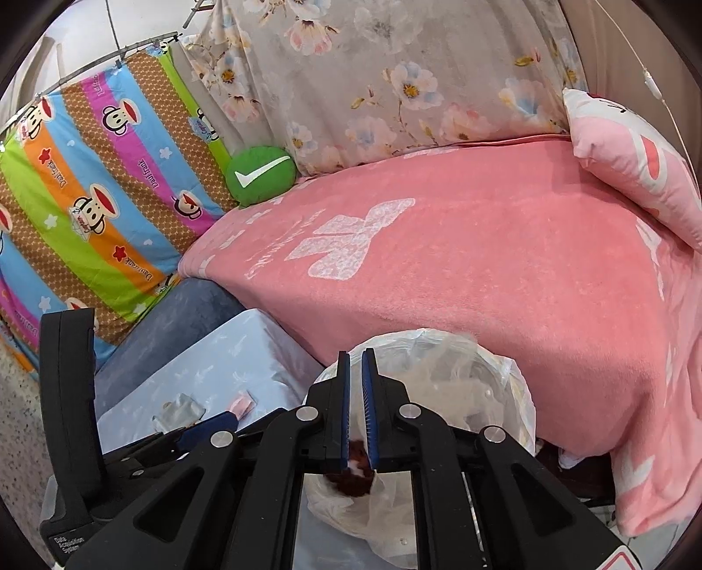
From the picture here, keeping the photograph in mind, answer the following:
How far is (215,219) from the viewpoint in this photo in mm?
1161

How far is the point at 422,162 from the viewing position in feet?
2.381

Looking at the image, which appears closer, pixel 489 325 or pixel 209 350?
pixel 489 325

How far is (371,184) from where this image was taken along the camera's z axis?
0.740 metres

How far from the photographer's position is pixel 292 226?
2.410 ft

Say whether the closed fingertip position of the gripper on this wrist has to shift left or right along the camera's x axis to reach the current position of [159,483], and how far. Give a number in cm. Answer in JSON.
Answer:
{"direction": "left", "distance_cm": 5.2}

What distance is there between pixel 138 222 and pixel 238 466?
120.6cm

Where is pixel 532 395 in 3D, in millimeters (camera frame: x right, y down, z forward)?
(218, 122, 261)

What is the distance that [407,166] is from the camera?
74.4 centimetres

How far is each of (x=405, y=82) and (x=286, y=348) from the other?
2.695ft

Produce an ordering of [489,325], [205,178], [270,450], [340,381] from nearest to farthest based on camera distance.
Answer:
[270,450]
[340,381]
[489,325]
[205,178]

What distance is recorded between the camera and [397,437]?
0.072m

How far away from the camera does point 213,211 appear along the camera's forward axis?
1.142 meters

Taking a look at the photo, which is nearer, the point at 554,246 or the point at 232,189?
the point at 554,246

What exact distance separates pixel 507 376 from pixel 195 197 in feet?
4.314

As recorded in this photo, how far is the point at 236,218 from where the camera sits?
3.686 ft

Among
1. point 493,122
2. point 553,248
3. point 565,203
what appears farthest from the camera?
point 493,122

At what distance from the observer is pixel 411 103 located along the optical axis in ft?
2.269

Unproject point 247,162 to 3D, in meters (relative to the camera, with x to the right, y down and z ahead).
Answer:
(-0.511, -0.646, 1.139)

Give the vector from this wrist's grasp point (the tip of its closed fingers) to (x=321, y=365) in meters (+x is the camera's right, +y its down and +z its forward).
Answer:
(-0.071, 0.123, 0.470)

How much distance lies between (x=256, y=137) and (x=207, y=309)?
0.884m

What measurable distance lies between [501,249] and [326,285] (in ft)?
0.912

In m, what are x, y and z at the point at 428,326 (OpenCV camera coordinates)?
(0.093, 0.039, 0.324)

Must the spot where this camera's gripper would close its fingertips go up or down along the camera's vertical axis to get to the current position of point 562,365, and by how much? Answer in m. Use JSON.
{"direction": "down", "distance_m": 0.037}

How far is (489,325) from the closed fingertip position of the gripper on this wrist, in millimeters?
205

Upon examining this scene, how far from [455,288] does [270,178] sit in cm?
111.3

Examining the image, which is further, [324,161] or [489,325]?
[324,161]
